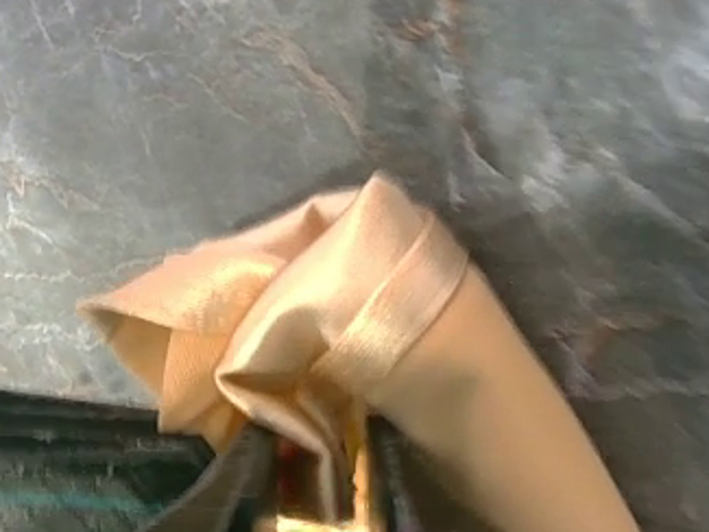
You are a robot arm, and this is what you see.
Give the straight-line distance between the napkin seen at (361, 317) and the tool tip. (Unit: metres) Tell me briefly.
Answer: Roughly 0.037 m.
